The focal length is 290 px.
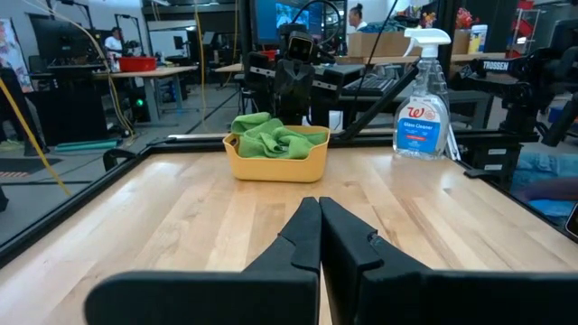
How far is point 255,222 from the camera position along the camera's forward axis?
447 mm

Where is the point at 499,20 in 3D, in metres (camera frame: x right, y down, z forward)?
(1.839, -1.282, 2.552)

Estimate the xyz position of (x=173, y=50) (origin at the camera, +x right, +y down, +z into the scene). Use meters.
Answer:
(-2.034, -2.000, 5.034)

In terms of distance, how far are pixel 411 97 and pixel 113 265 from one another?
2.098ft

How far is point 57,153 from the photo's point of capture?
3.63 meters

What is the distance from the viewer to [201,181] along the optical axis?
60.1 centimetres

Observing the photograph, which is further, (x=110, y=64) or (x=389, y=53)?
(x=110, y=64)

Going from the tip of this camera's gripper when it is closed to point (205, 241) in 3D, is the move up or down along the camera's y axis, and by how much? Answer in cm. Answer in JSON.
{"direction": "down", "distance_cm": 8.7}

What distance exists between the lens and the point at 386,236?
0.40m

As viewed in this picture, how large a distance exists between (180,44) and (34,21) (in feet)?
6.47

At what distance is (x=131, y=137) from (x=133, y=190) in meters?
4.05

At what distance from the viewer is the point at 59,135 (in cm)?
377.8

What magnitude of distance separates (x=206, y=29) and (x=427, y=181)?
5135mm

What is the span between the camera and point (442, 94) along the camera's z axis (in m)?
0.63

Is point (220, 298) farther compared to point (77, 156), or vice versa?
point (77, 156)

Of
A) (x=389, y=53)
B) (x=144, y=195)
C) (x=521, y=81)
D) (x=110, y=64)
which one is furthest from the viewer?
(x=110, y=64)

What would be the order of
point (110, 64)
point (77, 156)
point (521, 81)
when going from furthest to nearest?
point (110, 64) → point (77, 156) → point (521, 81)

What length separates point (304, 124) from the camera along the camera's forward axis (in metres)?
0.77

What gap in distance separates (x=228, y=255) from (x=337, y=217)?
0.32 m

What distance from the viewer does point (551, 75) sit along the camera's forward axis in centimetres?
69.4

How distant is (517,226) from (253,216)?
389 mm

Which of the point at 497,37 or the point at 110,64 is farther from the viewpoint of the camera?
the point at 110,64

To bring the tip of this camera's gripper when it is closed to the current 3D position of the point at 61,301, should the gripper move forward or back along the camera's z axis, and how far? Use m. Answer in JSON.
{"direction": "forward", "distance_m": 0.202}

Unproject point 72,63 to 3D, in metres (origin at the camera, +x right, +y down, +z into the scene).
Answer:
(-2.869, -1.339, 3.796)

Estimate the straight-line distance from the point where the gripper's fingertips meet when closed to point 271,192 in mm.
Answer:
436

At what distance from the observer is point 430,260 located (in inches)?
14.01

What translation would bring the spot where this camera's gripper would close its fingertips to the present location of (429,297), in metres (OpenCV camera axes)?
(0.007, -0.003, -0.074)
